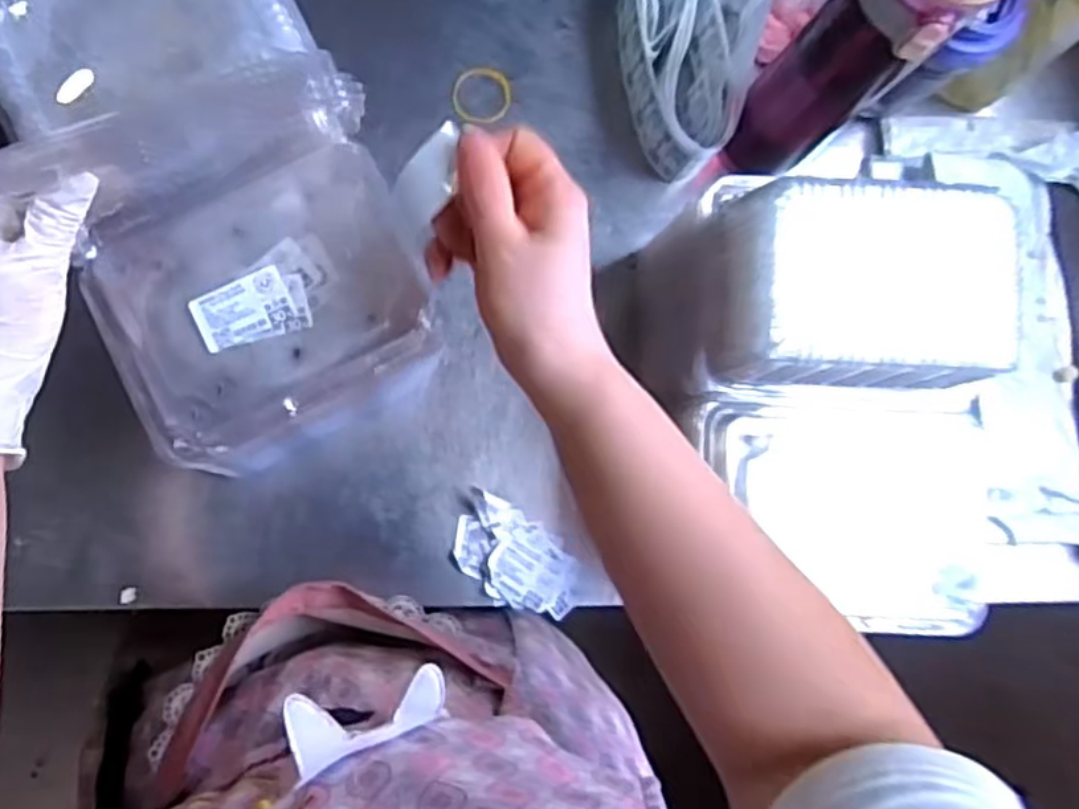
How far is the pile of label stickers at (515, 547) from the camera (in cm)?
58.5
